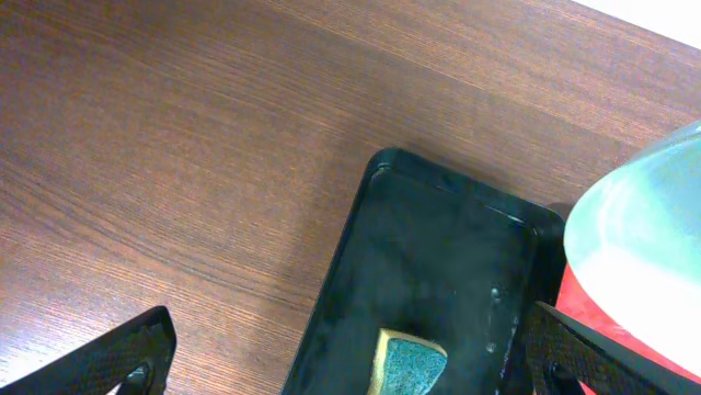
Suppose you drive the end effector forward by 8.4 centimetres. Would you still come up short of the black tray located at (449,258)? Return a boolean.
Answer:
True
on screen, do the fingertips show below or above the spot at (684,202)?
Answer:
Below
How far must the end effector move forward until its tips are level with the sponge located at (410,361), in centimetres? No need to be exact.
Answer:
13
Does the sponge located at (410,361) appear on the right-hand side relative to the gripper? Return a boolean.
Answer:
True
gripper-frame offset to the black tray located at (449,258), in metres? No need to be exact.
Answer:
0.09 right; 0.12 down; 0.20 forward
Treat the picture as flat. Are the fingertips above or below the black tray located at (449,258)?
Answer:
Below
